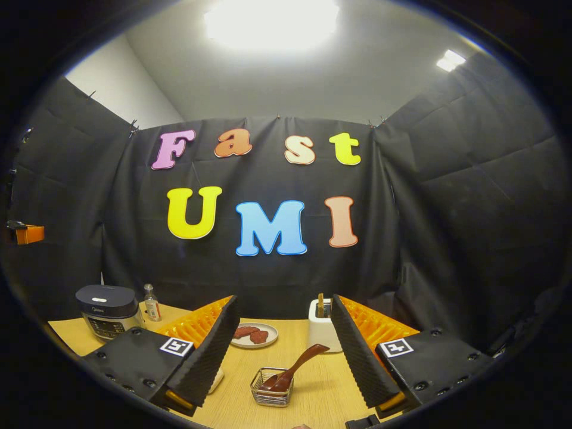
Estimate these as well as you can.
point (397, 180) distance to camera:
103.7 centimeters
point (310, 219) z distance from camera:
101.0 centimeters
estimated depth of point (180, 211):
93.5 centimeters
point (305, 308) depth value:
89.3 centimeters
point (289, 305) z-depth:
89.1 centimeters
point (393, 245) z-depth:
94.9 centimeters
